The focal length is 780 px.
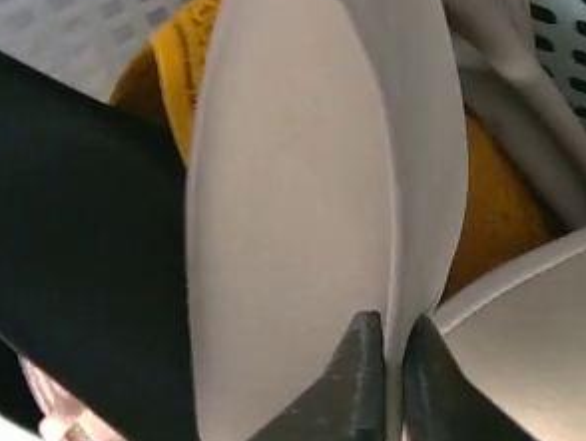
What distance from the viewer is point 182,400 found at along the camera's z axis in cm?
19.2

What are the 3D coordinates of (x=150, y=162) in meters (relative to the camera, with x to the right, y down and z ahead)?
(-0.037, -0.015, 0.212)

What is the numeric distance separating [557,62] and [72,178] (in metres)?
0.136

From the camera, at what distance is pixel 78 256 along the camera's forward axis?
201 millimetres

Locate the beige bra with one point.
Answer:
(297,184)

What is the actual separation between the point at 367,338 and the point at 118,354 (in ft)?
0.282

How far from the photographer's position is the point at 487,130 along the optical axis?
199 mm

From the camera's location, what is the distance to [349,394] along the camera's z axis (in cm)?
10.3

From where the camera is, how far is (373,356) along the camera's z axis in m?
0.121

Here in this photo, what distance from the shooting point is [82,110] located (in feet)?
0.713

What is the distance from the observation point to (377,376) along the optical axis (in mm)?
115

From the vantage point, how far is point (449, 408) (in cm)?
9.6

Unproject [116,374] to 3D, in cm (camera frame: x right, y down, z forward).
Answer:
(-4.1, 3.7, 19.2)
